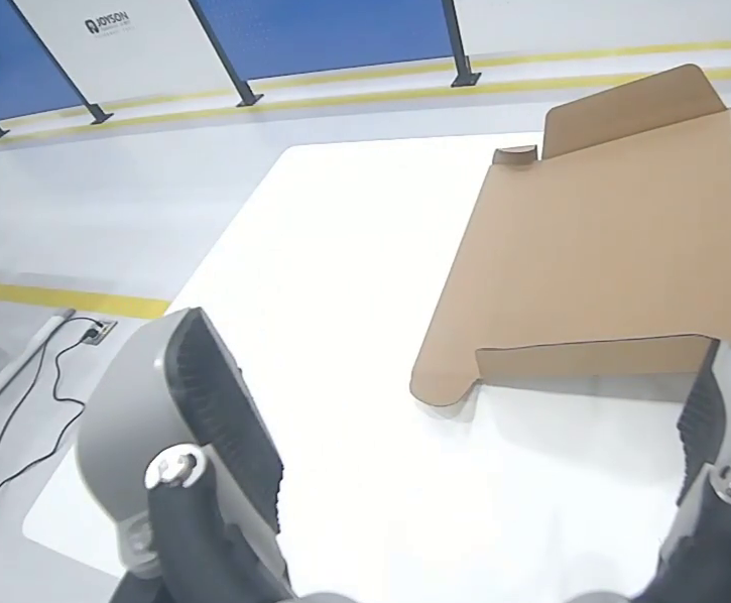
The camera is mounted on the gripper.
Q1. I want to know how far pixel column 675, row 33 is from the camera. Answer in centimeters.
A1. That's 195.4cm.

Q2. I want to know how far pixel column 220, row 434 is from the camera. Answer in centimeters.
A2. That's 10.6cm.

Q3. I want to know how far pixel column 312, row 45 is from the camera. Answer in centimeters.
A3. That's 283.9cm.

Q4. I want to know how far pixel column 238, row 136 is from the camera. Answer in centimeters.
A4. That's 293.0cm.

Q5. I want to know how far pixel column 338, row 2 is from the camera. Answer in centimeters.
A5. That's 255.6cm.

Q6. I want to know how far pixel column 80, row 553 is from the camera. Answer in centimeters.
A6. That's 45.2cm.

